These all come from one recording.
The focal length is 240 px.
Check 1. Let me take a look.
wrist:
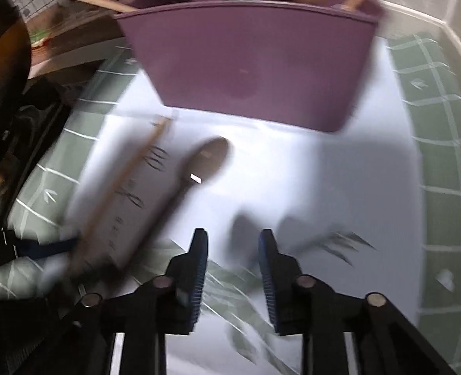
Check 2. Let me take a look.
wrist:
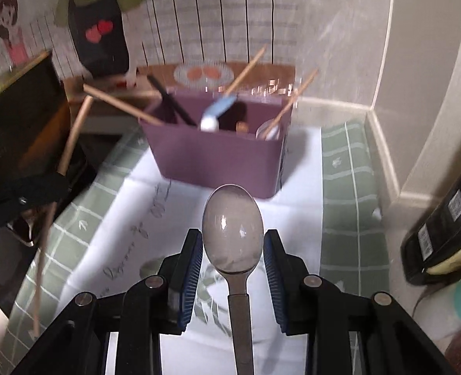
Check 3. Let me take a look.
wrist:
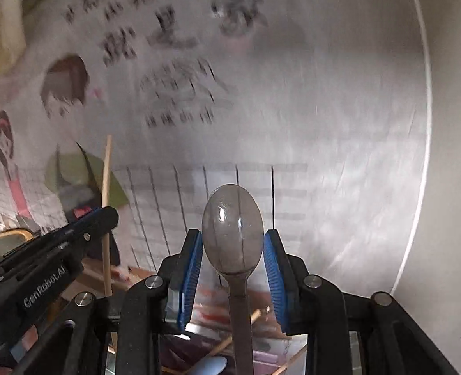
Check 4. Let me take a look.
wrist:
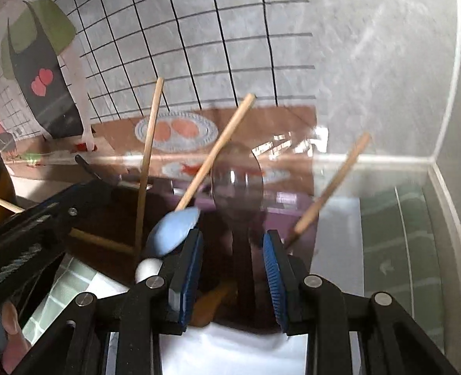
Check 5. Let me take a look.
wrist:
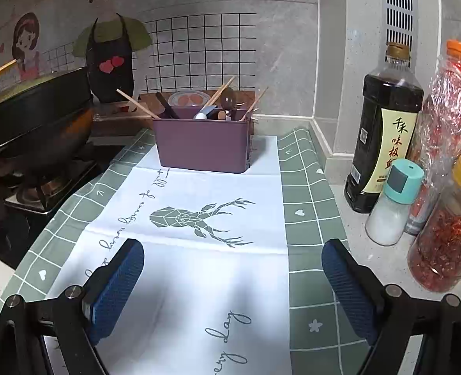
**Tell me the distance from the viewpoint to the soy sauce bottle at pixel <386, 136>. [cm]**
27.2 cm

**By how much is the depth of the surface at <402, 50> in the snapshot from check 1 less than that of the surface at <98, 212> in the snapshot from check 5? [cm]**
16.4 cm

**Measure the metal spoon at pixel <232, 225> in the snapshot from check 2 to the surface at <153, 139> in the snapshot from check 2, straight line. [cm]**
22.6 cm

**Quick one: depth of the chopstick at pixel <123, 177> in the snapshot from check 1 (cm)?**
19.2 cm

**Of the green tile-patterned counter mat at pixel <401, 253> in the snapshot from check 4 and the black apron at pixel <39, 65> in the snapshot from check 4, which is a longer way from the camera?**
the black apron

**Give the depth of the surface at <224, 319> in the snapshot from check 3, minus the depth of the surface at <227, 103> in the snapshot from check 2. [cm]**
9.7 cm

